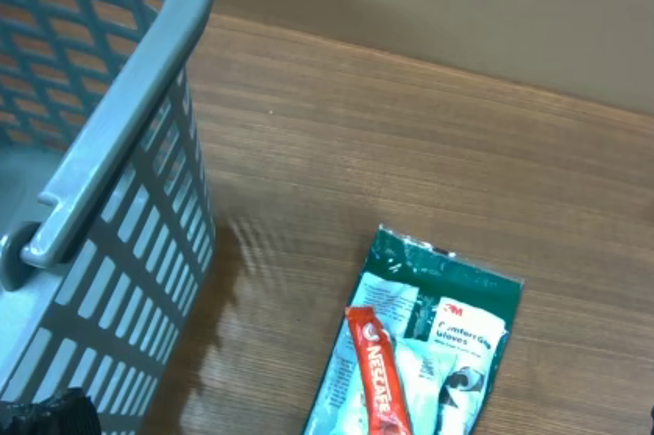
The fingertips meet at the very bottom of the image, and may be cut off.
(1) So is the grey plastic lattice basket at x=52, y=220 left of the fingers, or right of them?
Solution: left
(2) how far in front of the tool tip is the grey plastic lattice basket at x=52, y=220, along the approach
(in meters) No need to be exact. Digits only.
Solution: 0.07
